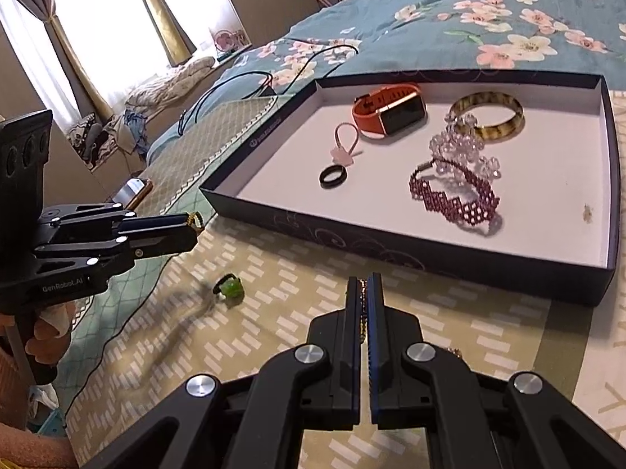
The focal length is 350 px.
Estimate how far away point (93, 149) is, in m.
1.61
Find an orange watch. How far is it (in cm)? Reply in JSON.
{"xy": [390, 108], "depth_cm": 27.8}
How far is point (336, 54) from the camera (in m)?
0.89
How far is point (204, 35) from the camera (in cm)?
231.4
